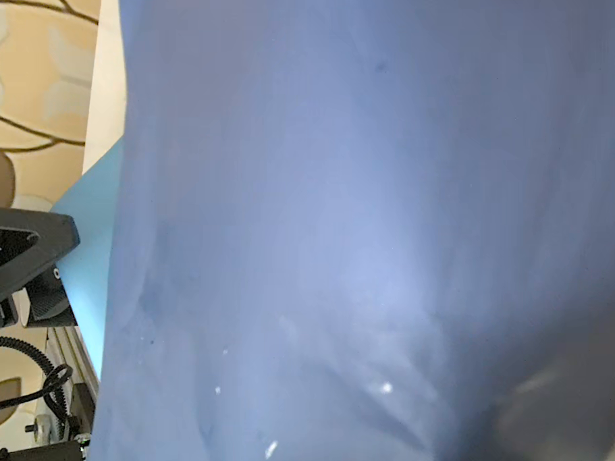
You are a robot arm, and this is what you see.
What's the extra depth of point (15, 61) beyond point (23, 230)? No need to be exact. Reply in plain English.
It's 36 centimetres farther away.
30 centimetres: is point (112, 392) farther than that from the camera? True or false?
False.
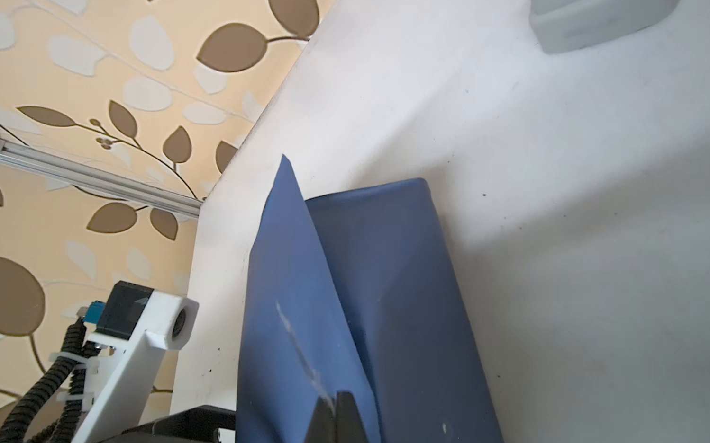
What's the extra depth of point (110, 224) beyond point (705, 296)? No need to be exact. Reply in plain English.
It's 57 centimetres farther away.
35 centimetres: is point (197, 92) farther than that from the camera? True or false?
True.
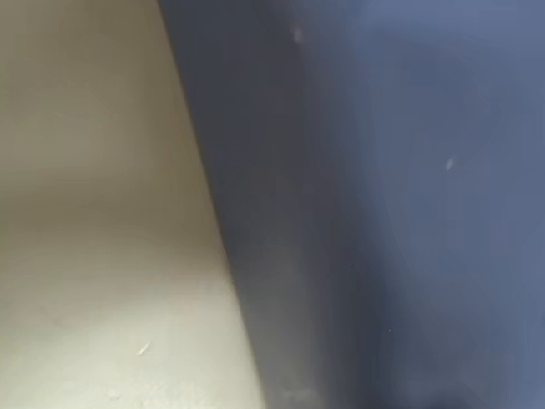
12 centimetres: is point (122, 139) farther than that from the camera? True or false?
True.
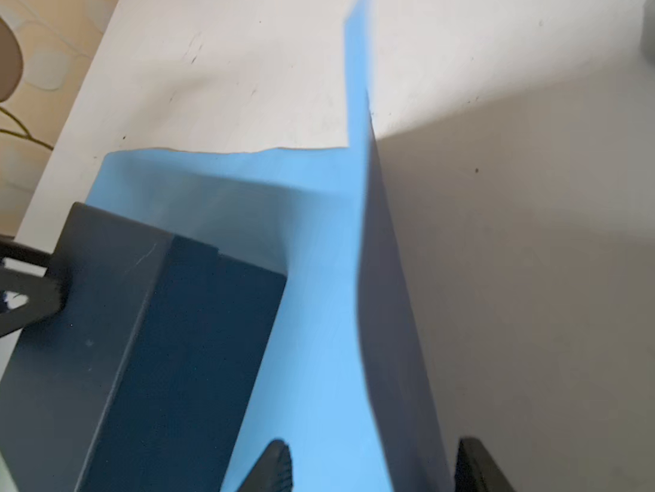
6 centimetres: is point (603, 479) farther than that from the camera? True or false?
True.
